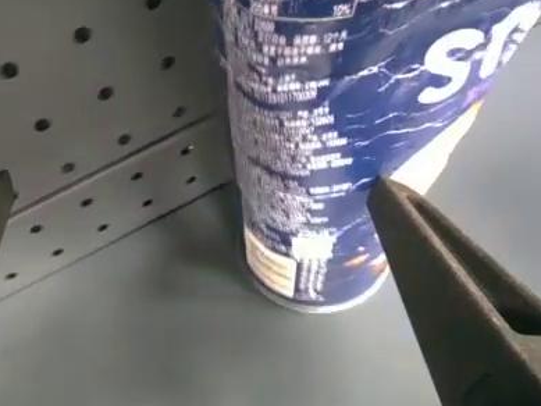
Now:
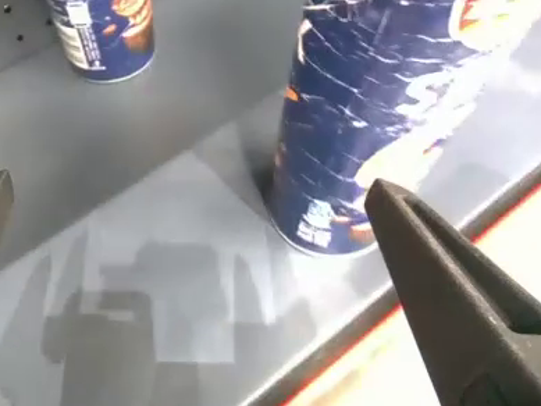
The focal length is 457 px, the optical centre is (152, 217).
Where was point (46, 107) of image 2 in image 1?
[228, 309]
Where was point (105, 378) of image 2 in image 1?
out of view
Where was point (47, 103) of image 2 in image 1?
[230, 301]
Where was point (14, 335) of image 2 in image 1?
out of view
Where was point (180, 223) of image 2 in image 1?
out of view
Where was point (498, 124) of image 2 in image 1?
out of view
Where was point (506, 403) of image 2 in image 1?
on the gripper
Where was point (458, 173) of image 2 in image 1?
out of view
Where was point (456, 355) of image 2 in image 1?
on the gripper
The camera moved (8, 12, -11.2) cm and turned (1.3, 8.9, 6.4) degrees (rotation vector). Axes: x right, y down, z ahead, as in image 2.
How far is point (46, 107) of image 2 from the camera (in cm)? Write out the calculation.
In image 1: (228, 309)
Lens distortion: small
Corrected for the turn = (228, 309) rotated by (-1.3, -8.9, -6.4) degrees = (167, 313)
Parallax in y = 313 - 107 = 206 px
Pixels from centre = 313 - 217 = 96 px
Depth = (focal length × move down - pixels from centre × move ahead) / parallax = (457 × 12 - 96 × (-11.2)) / 206 = (5484 - (-1075.2)) / 206 = 6559.2 / 206 = 31.8 cm
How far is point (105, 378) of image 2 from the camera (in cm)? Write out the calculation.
In image 1: out of view, so can't triangulate
Depth by eye ≈ 21.5 cm
